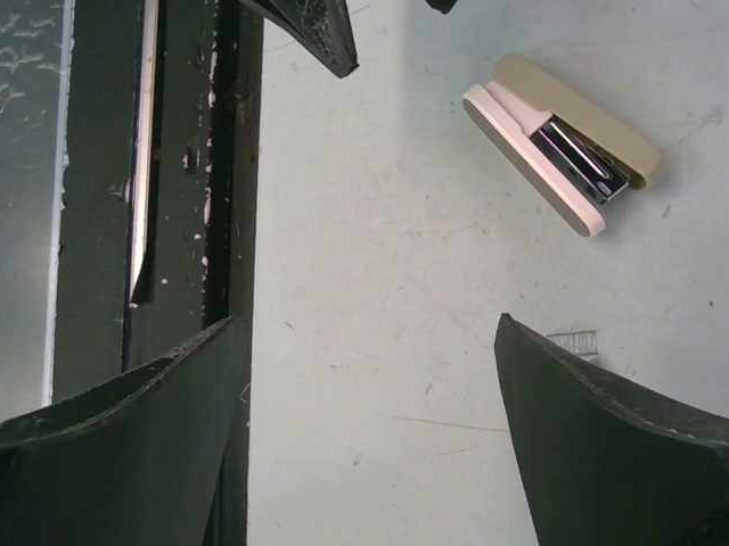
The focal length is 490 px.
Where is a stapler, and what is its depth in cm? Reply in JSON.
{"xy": [572, 148], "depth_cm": 25.6}
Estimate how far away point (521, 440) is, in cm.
12.5
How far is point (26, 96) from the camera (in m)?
0.368
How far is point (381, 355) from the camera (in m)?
0.296
